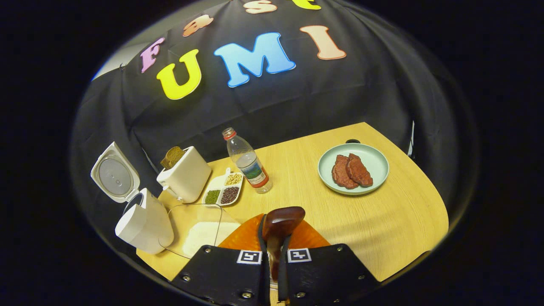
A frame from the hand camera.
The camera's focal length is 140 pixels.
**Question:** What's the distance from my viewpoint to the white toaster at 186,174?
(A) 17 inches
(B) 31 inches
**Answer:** (A)

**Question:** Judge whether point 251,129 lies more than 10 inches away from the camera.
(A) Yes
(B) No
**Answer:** (A)

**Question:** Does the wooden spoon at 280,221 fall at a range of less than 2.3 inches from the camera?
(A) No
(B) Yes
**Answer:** (A)

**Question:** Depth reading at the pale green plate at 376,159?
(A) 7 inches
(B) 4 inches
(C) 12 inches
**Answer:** (C)

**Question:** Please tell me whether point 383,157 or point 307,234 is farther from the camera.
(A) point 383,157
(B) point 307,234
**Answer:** (A)

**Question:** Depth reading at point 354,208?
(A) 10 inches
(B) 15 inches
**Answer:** (A)

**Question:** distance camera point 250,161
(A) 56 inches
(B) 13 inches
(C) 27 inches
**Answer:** (B)

